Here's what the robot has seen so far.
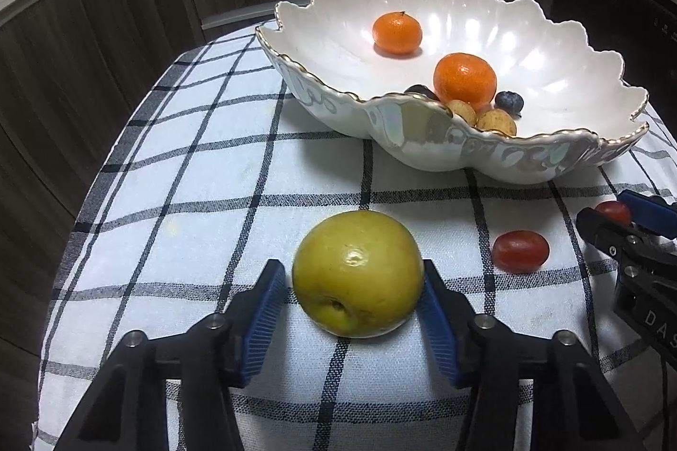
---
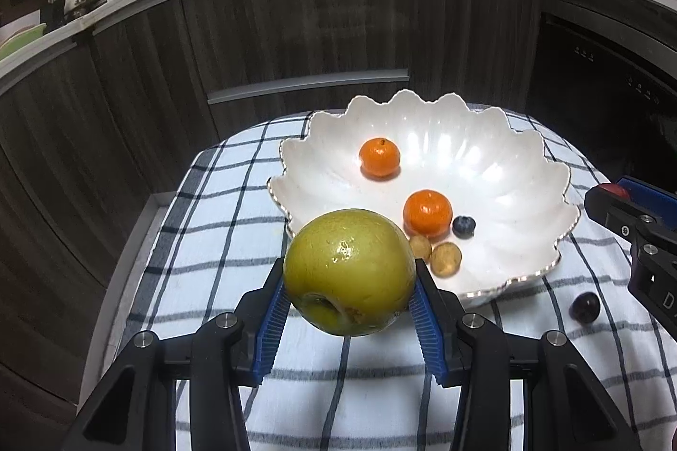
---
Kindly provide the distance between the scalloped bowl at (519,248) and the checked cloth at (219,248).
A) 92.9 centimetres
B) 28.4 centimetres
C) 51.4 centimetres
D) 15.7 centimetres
B
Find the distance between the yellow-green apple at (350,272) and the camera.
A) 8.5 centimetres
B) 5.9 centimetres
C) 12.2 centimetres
A
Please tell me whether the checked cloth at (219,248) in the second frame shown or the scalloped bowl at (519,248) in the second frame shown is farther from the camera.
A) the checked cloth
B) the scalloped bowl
A
